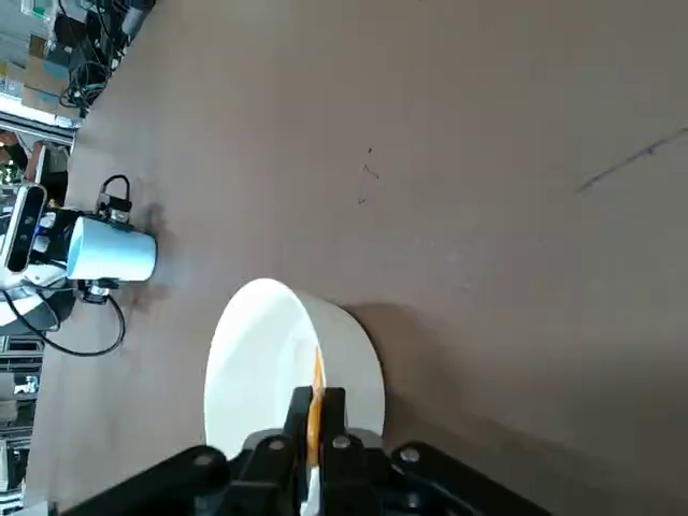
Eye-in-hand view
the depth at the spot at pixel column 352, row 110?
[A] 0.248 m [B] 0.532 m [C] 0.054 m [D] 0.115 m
A

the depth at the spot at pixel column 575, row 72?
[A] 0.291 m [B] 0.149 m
B

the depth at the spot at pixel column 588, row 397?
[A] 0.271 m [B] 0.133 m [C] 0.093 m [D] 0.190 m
B

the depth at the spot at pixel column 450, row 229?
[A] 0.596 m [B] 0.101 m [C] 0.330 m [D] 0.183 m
D

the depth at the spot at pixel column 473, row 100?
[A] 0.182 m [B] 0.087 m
A

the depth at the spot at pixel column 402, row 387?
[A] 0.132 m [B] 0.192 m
B

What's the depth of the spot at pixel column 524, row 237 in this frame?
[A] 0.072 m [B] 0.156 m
B

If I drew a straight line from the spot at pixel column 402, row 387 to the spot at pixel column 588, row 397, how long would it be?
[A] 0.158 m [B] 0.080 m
B

